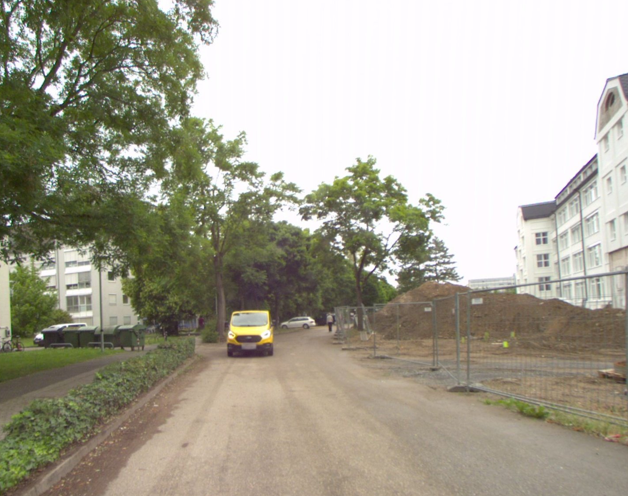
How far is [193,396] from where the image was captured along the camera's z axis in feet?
27.1

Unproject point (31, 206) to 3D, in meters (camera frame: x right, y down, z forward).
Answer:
(-4.38, -0.67, 5.75)

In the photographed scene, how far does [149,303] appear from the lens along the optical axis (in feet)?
121

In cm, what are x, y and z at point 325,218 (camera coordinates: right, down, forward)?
(50, -190, 2931)

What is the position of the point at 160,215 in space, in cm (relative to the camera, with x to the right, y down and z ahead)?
(-428, -89, 1074)

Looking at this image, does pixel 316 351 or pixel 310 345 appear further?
pixel 310 345

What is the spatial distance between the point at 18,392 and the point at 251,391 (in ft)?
17.9

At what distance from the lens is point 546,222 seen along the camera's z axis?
79219mm

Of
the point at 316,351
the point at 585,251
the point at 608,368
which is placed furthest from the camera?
the point at 585,251

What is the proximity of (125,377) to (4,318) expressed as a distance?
2245 cm

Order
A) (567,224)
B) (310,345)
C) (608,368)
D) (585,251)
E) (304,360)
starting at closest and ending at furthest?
(608,368) → (304,360) → (310,345) → (585,251) → (567,224)

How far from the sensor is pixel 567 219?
236ft

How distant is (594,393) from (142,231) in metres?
9.37

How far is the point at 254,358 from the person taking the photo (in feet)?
52.5

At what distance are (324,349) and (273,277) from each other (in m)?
10.9

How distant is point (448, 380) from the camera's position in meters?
9.71

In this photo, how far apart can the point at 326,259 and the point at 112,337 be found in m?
16.1

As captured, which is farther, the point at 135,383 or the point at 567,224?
the point at 567,224

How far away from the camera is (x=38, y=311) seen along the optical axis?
36.0 m

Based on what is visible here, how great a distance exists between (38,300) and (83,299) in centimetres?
1408

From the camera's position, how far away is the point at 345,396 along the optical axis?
861 centimetres

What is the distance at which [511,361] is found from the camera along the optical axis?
14.0m

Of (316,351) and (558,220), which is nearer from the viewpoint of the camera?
(316,351)
